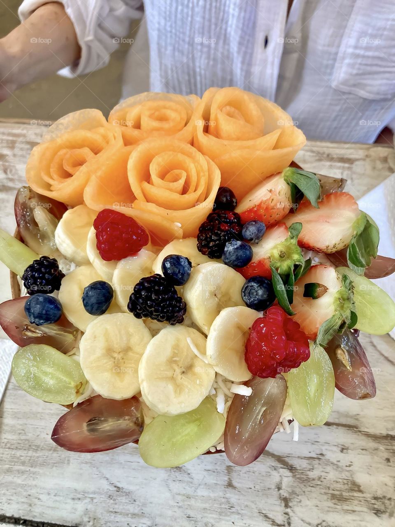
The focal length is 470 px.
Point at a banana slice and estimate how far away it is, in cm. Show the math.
Pixel: (174, 372)
Opposite edges: (170, 414), (180, 325)
Apparent size = sqrt((180 - 170)^2 + (414 - 325)^2) = 90 px
Actual size: about 3.0 cm
Depth = focal length * actual size / apparent size = 470 * 3.0 / 90 = 15.7 cm
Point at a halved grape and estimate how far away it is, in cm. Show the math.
Pixel: (99, 425)
Opposite edges: (50, 436), (142, 415)
Apparent size = sqrt((142 - 50)^2 + (436 - 415)^2) = 94 px
Actual size: about 3.3 cm
Depth = focal length * actual size / apparent size = 470 * 3.3 / 94 = 16.5 cm
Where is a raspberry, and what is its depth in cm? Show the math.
Pixel: (275, 344)
Opposite edges: (260, 376), (289, 316)
Apparent size = sqrt((289 - 260)^2 + (376 - 316)^2) = 67 px
Actual size: about 2.1 cm
Depth = focal length * actual size / apparent size = 470 * 2.1 / 67 = 14.7 cm
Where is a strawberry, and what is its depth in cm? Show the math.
Pixel: (327, 222)
Opposite edges: (298, 237), (358, 208)
Apparent size = sqrt((358 - 298)^2 + (237 - 208)^2) = 67 px
Actual size: about 2.5 cm
Depth = focal length * actual size / apparent size = 470 * 2.5 / 67 = 17.5 cm
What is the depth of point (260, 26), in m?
0.232
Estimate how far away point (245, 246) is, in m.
0.170
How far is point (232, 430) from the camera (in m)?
0.167
